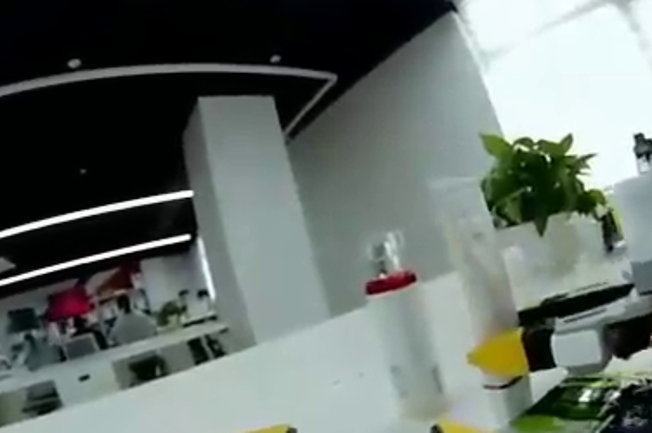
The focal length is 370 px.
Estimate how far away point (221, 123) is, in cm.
277.5
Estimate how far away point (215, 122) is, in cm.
275.4
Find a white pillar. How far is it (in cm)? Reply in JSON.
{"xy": [254, 231], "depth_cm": 280.9}
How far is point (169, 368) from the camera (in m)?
3.66
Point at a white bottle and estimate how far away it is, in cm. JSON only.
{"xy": [396, 309], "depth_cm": 31.6}
